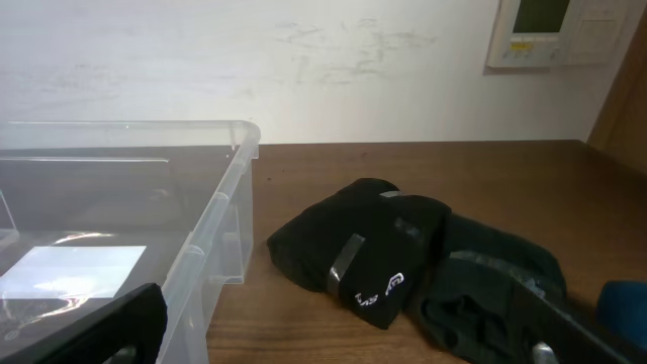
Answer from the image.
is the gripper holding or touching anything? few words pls Nothing clearly held
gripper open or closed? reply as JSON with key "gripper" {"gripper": "open"}
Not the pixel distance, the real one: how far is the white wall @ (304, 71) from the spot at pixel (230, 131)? 27.0 centimeters
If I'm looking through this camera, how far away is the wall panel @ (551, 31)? 53.5 centimeters
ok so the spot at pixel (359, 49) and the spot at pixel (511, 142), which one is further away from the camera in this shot the spot at pixel (511, 142)
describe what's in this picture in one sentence A clear plastic bin and a dark, bundled fabric item with white lettering sit on a brown wood-look surface against a white wall with a control panel, with dark gripper fingers at the bottom edges.
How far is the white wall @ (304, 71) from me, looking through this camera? 56.2 centimeters
